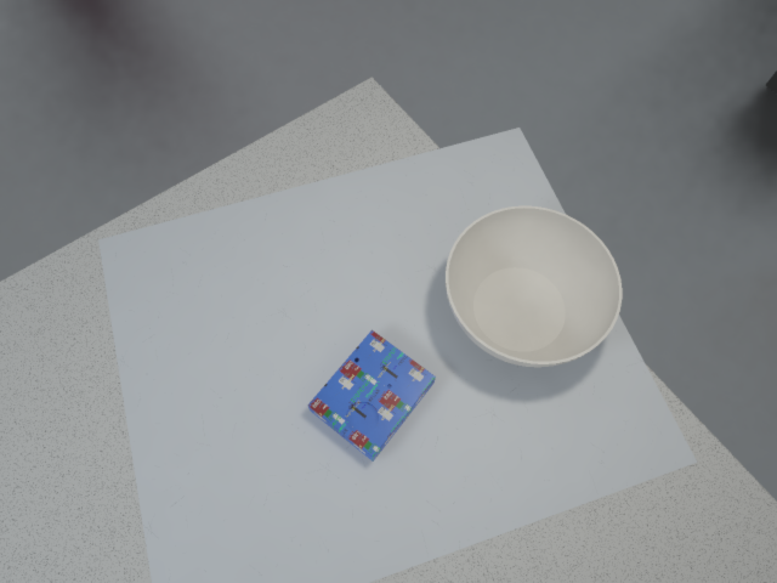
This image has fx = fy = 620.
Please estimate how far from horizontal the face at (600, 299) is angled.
65°
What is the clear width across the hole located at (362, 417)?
0.032 m
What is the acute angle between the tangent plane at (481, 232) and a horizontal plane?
72°
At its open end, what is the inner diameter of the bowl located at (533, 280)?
0.167 m
